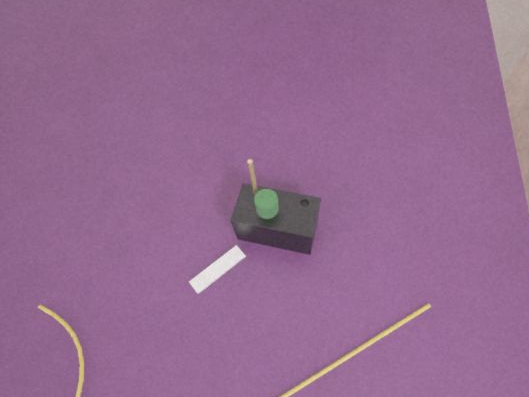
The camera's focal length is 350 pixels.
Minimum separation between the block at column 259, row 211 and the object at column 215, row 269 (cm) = 0.8 centimetres
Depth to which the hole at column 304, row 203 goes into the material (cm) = 0.5 centimetres
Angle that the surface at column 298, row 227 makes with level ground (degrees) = 0°
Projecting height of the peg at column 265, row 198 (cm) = 2.1 centimetres
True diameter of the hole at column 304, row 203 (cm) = 0.9 centimetres
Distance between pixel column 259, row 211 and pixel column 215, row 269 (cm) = 8.9 centimetres
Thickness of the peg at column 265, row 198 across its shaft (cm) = 2.3 centimetres
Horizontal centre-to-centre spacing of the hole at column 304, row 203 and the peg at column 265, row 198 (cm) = 3.9 centimetres
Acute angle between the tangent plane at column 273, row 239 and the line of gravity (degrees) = 0°
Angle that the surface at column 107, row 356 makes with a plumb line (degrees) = 90°
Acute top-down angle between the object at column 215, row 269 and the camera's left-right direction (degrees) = 39°
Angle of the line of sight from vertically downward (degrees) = 29°
